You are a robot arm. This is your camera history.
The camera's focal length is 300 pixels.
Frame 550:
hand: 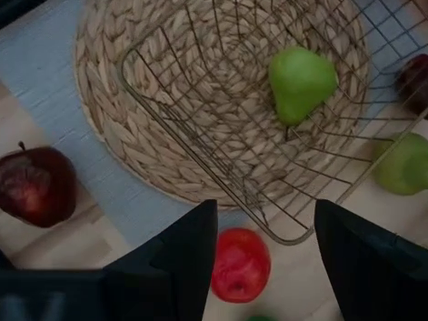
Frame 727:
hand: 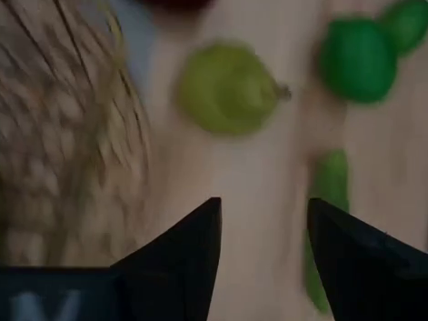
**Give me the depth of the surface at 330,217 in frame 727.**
Around 84 mm.

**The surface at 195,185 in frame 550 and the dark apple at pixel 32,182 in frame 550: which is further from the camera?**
The surface at 195,185 in frame 550.

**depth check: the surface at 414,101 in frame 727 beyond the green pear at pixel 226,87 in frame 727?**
Yes.

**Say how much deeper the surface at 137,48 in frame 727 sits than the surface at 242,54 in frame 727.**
Around 46 mm.

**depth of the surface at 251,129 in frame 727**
Around 236 mm.

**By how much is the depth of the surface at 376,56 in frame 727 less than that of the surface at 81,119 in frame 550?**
134 mm.

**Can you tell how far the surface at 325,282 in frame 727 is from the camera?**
Around 88 mm.

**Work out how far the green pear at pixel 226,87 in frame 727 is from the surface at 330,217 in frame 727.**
Around 142 mm.

